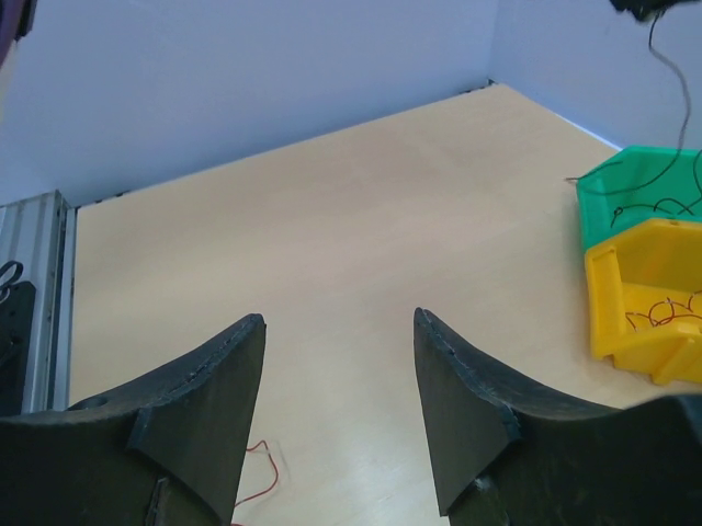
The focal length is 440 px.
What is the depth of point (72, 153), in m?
0.591
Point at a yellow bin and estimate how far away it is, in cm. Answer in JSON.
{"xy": [644, 273], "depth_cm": 40.4}
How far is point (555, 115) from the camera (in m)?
0.656
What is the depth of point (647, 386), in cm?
35.0
